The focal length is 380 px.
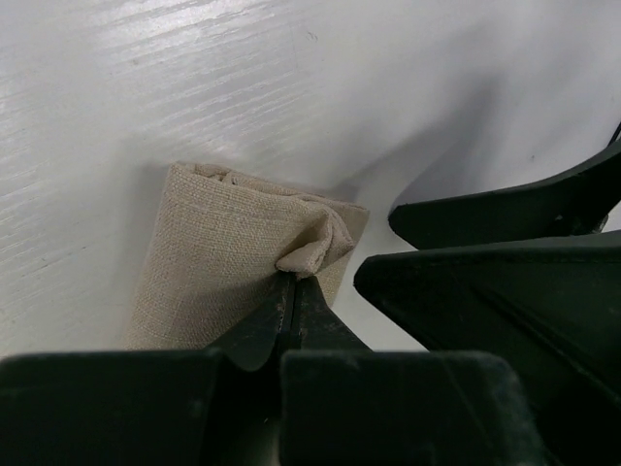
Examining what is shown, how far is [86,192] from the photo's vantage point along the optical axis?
117 millimetres

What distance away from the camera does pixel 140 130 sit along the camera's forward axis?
119 mm

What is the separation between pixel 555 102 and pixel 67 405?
0.926 feet

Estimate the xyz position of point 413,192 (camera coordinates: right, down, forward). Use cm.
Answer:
(5.2, -2.3, 19.5)

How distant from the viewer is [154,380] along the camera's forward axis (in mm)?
32

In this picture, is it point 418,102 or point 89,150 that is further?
point 418,102

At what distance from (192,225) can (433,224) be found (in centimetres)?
11.6

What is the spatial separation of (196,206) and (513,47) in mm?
183

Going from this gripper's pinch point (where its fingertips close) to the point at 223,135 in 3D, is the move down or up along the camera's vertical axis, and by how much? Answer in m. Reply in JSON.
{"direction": "up", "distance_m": 0.052}

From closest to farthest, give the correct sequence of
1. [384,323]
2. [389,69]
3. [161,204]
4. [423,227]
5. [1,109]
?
1. [1,109]
2. [161,204]
3. [389,69]
4. [423,227]
5. [384,323]

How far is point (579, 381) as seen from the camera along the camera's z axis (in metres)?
0.098

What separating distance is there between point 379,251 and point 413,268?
0.283 feet

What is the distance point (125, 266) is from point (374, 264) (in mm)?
85

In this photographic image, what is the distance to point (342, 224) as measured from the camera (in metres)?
0.143

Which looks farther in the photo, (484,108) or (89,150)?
(484,108)

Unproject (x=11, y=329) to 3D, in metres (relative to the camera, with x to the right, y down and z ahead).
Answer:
(-0.096, 0.029, 0.119)

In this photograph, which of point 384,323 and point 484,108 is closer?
point 484,108

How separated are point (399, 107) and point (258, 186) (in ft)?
0.252

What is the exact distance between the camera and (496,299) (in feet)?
0.340

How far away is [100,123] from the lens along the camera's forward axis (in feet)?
0.369

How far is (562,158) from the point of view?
0.858 ft

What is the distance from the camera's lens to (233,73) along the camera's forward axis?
12.7 centimetres

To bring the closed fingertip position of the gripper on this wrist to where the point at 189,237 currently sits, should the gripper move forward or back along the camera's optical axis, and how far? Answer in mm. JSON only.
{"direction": "back", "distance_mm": 26}

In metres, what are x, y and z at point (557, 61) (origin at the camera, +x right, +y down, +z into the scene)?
(0.143, -0.103, 0.219)

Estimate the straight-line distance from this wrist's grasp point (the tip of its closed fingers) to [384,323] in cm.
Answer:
9.3

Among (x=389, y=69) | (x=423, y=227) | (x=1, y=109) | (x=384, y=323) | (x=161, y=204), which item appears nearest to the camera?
(x=1, y=109)

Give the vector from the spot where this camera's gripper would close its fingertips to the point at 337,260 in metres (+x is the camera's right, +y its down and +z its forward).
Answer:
(0.015, -0.007, 0.001)
